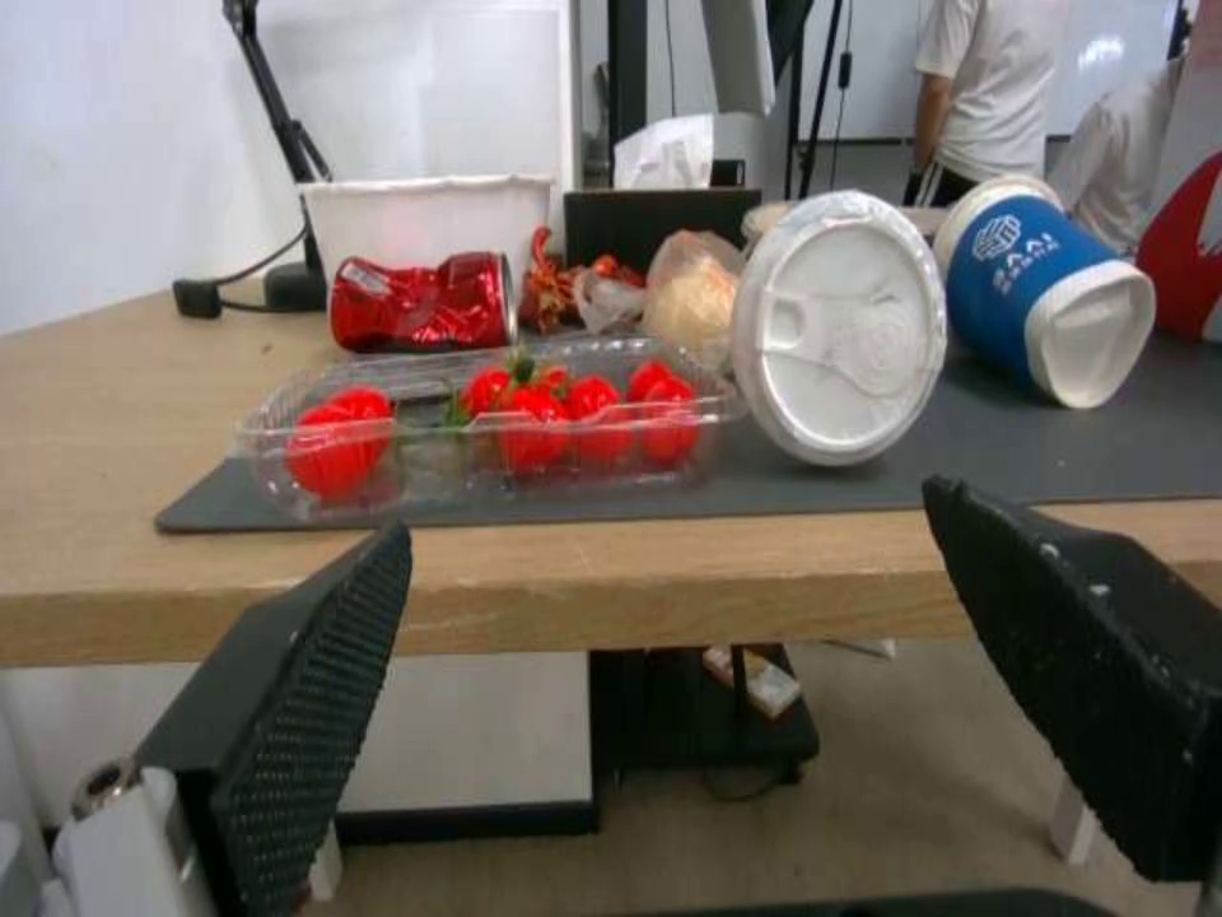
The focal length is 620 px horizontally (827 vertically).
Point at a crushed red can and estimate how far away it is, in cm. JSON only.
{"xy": [421, 301], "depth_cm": 43.2}
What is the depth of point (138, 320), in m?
0.571
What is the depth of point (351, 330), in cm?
42.3
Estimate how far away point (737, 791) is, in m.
1.131
